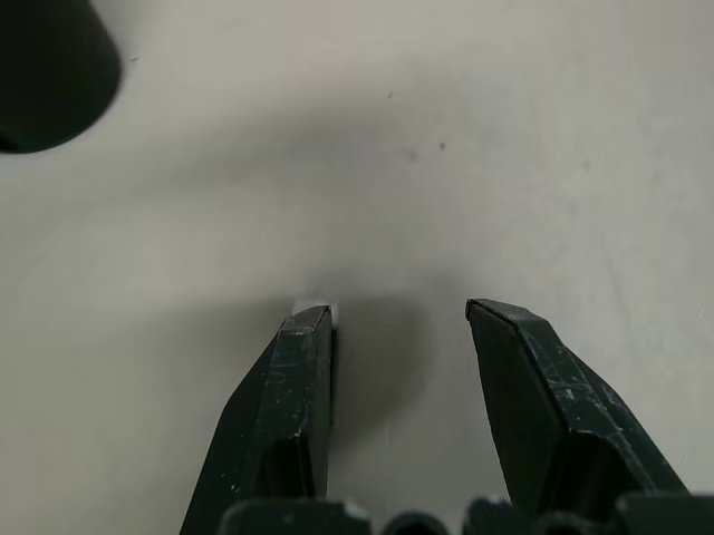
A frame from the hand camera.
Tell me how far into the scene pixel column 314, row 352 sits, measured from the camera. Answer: About 7.6 cm from the camera.
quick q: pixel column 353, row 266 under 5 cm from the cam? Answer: no
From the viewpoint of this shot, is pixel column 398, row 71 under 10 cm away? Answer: no
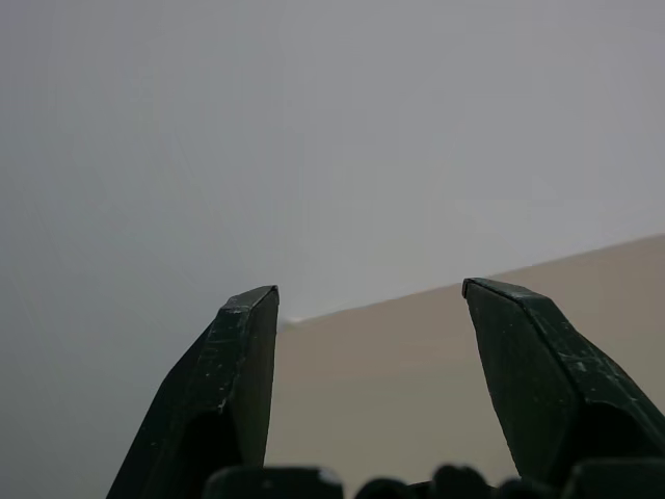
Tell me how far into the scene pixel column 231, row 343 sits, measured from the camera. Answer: About 6.7 cm from the camera.
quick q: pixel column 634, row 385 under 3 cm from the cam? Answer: no
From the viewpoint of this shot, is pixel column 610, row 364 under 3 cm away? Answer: no
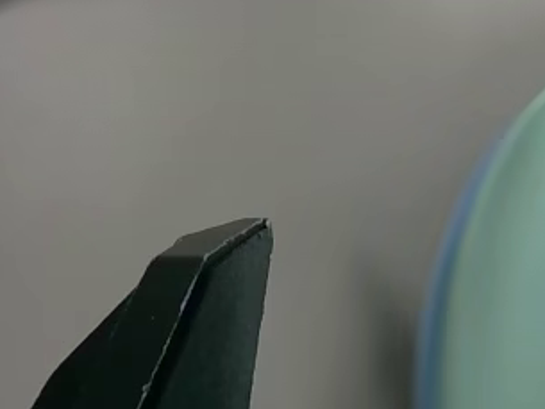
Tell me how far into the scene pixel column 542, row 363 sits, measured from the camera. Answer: About 15.5 cm from the camera.
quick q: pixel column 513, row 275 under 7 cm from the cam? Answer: no
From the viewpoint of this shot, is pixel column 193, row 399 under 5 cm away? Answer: no
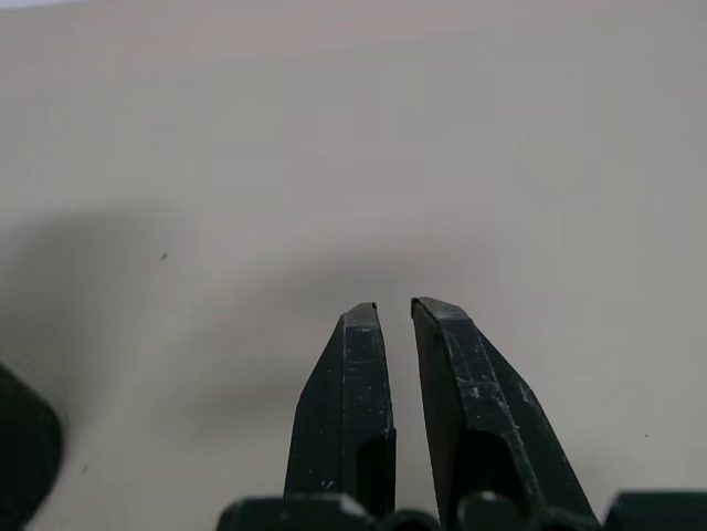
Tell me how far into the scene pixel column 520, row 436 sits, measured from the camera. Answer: About 6.2 cm from the camera.
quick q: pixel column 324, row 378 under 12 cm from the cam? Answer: yes
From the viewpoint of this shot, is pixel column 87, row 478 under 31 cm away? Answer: yes
